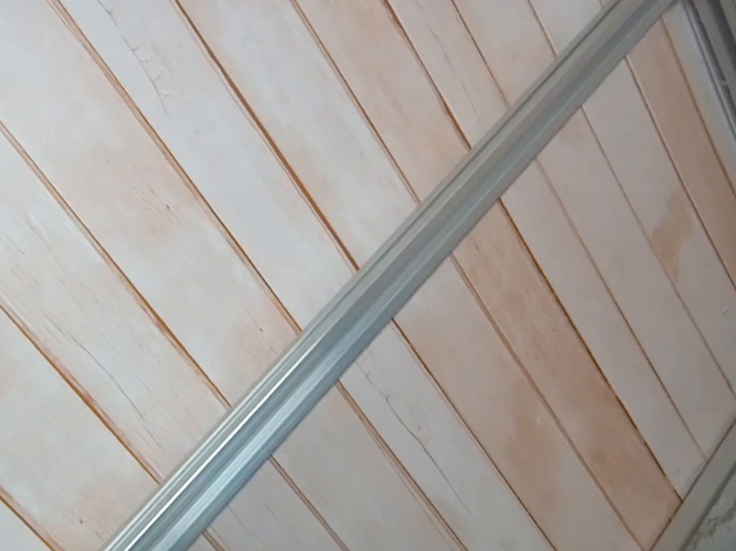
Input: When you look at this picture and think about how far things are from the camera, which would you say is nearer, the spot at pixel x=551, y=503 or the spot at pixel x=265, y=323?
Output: The spot at pixel x=265, y=323.
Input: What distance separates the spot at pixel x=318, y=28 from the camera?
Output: 18.9 inches.
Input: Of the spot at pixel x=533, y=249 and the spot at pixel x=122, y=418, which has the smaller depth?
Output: The spot at pixel x=122, y=418.
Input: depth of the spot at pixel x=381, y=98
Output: 19.9 inches.
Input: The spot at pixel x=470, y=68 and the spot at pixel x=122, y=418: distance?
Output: 14.4 inches.
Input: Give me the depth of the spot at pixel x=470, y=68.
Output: 21.8 inches.
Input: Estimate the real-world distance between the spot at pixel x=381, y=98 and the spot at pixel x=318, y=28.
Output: 2.6 inches.
